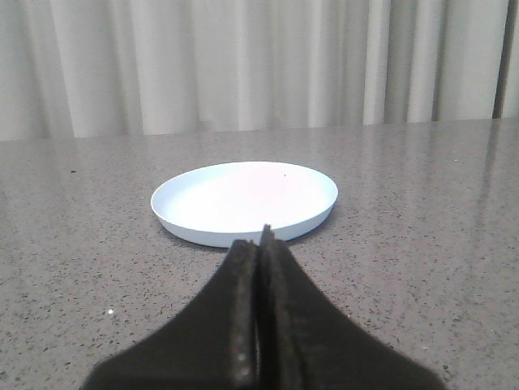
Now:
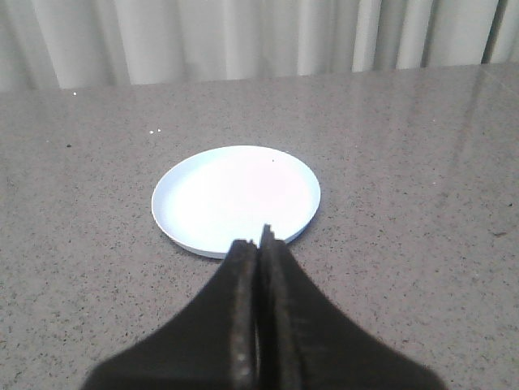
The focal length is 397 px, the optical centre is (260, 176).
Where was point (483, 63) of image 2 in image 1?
[496, 118]
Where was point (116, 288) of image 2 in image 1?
[99, 274]
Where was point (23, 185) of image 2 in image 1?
[18, 197]
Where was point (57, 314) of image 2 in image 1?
[24, 295]
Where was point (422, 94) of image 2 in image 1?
[436, 136]
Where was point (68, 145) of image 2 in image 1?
[72, 171]
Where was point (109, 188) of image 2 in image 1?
[108, 199]
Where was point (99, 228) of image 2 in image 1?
[90, 227]
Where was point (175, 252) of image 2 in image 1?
[173, 244]
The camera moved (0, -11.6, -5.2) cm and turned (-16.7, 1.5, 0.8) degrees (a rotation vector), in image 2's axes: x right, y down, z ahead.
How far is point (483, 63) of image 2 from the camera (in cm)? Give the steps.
In image 1: (496, 118)
Lens distortion: small
Without the rotation = (496, 118) rotated by (16.7, -1.5, -0.8) degrees = (501, -11)
Parallax in y = -11 − 63 = -74 px
Pixels from centre = -11 − 176 = -187 px
Depth = (focal length × move down − pixels from centre × move ahead) ÷ parallax = (397 × (-11.6) − (-187) × (-5.2)) ÷ (-74) = (-4605.2 − 972.4) ÷ (-74) = -5577.6 ÷ (-74) = 75.4 cm
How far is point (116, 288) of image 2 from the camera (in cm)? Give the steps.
In image 1: (99, 274)
Lens distortion: small
Without the rotation = (99, 274) rotated by (16.7, -1.5, -0.8) degrees = (92, 159)
Parallax in y = 159 − 288 = -129 px
Pixels from centre = 159 − 176 = -17 px
Depth = (focal length × move down − pixels from centre × move ahead) ÷ parallax = (397 × (-11.6) − (-17) × (-5.2)) ÷ (-129) = (-4605.2 − 88.4) ÷ (-129) = -4693.6 ÷ (-129) = 36.4 cm
